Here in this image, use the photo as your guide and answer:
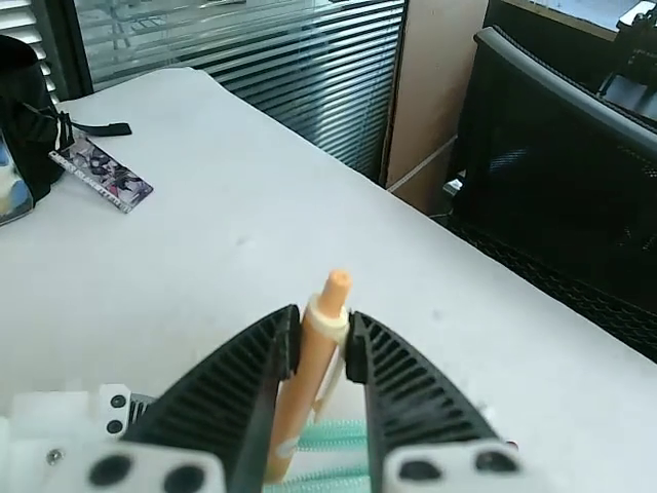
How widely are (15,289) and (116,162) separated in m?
0.182

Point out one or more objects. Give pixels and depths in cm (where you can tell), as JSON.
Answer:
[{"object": "printed card", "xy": [102, 175], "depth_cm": 52.6}, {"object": "orange pen", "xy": [308, 382], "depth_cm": 14.0}, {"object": "black bag", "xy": [24, 114], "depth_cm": 45.4}, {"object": "black mesh chair", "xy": [558, 205]}]

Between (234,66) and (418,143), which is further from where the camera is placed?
(418,143)

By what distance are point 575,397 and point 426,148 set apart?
100.5cm

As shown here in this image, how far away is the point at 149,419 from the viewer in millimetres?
88

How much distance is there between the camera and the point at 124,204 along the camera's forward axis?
517 millimetres

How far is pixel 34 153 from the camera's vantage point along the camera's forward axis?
0.481m

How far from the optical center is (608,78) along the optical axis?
109.1cm

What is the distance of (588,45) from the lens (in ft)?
4.020

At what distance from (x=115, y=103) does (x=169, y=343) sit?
41.1 centimetres

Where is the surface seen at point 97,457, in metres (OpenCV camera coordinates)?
(-0.039, 0.034, 0.075)

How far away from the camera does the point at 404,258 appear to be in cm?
54.0

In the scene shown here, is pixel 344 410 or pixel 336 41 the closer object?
pixel 344 410

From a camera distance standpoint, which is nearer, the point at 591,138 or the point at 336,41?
the point at 591,138

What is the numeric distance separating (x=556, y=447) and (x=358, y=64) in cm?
96.3

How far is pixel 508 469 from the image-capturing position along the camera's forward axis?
74mm

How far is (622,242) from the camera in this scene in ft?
1.966

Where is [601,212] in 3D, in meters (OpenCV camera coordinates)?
(0.334, -0.044, 0.591)
